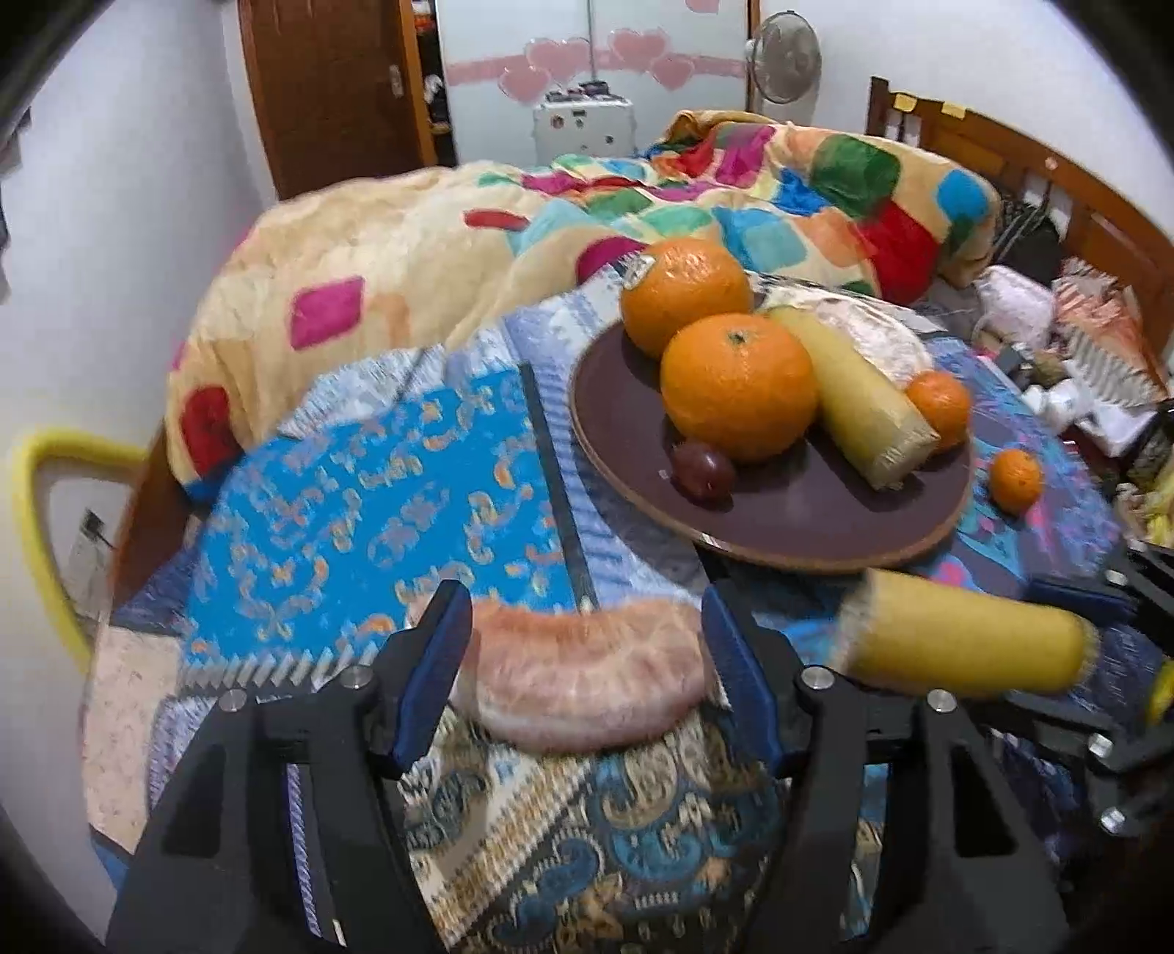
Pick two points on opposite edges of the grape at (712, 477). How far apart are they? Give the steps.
True span ≈ 2.4 cm
Edges: (671, 467), (735, 484)
Span in pixels = √((735 - 671)² + (484 - 467)²) = 66 px
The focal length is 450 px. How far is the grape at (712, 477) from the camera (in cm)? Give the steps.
Distance from the camera = focal length × true span / span in pixels = 450 × 2.4 / 66 = 16.4 cm
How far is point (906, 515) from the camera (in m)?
0.14
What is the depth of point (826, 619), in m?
0.14
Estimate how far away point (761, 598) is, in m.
0.14
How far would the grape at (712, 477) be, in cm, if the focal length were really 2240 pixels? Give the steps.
Distance from the camera = focal length × true span / span in pixels = 2240 × 2.4 / 66 = 81.5 cm
